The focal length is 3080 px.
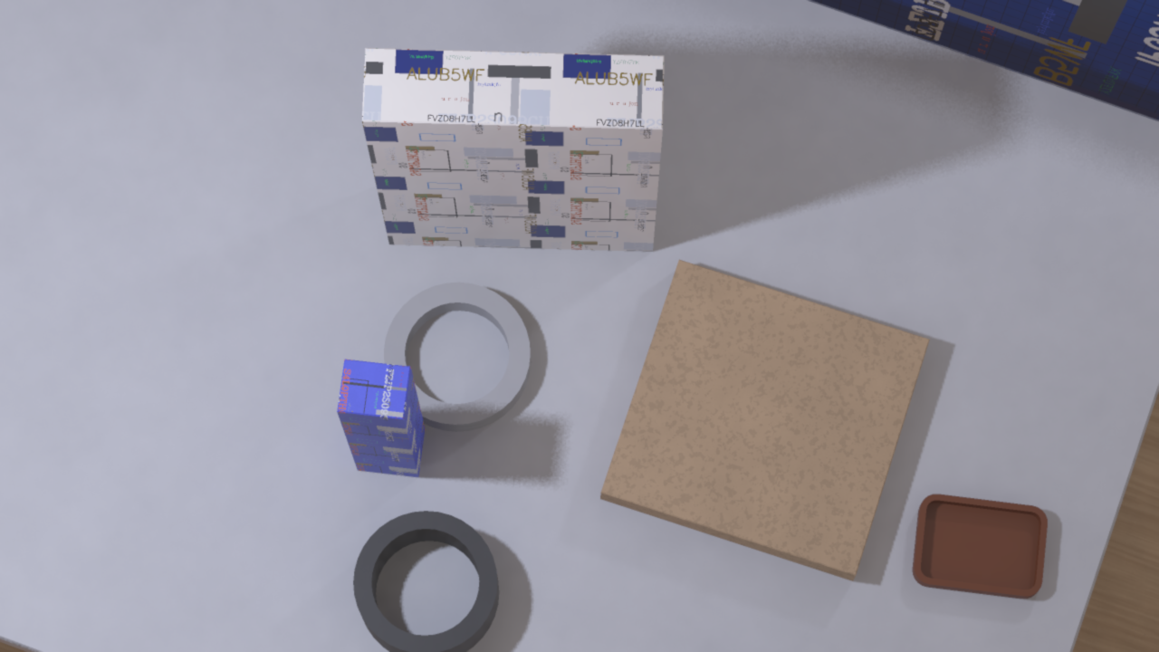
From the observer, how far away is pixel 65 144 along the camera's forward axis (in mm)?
2301

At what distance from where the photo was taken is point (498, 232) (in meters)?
2.240

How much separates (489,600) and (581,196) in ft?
0.956

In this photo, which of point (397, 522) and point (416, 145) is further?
point (397, 522)

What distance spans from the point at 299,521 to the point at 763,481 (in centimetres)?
33.7

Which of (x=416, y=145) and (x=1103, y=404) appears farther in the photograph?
(x=1103, y=404)

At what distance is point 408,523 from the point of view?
2.180 meters

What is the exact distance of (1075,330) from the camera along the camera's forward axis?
89.15 inches

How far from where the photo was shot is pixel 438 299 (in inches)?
88.42

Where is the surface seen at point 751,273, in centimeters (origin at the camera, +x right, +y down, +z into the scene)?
(12.7, -3.8, 227.5)

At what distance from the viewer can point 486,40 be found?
2.321m

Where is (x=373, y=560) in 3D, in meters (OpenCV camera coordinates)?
(-0.145, 0.166, 2.174)

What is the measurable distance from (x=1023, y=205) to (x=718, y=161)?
0.229 m

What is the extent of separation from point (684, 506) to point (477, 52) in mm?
392

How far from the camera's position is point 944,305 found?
226.9 cm

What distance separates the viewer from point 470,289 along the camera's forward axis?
7.374 feet

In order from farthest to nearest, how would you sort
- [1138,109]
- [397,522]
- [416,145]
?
[1138,109], [397,522], [416,145]
